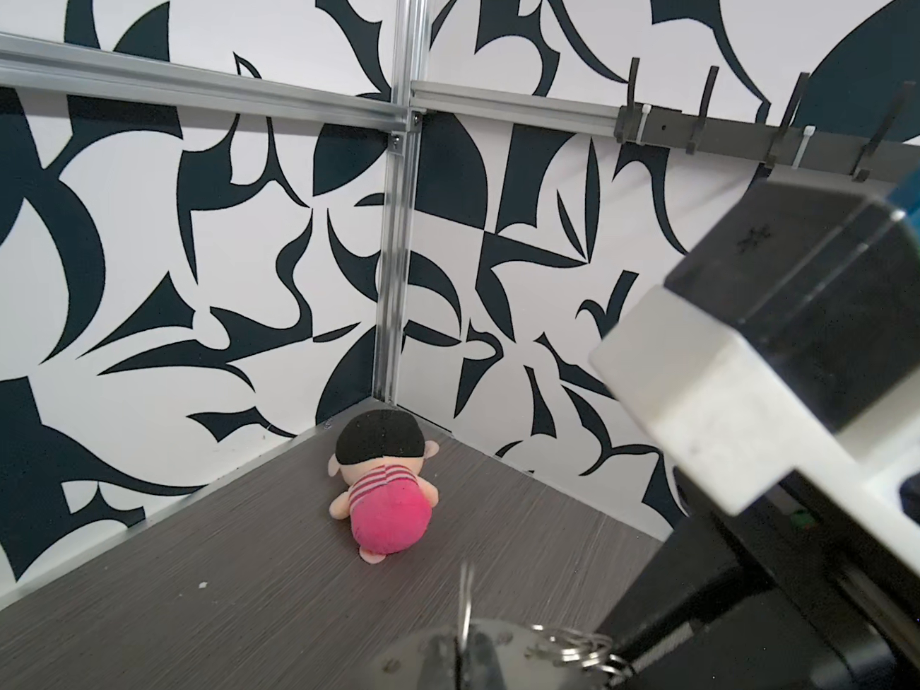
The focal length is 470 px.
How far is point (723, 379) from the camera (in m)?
0.07
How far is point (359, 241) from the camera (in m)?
0.72
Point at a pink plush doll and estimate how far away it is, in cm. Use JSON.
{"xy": [389, 499], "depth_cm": 52.1}
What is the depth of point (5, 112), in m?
0.35
